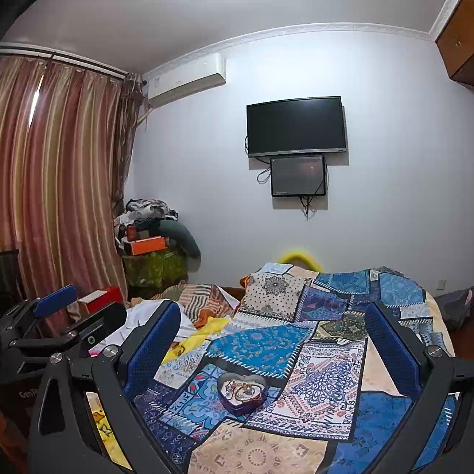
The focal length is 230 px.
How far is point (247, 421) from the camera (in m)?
0.31
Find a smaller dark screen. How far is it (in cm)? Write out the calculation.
Pixel: (298, 176)
Edge pixels: (270, 178), (326, 176)
Span in the image = √((326 - 270)² + (178 - 176)²) = 56 px
Actual span ≈ 40.3 cm
Depth = focal length · actual span / span in the image = 230 · 40.3 / 56 = 165.5 cm
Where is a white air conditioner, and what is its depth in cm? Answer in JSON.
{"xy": [186, 78], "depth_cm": 154.1}
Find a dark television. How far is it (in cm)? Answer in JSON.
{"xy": [296, 125], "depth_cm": 147.9}
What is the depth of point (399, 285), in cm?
84.0
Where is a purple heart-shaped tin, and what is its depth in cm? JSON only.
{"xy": [243, 395], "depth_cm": 35.6}
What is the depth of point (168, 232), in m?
1.68
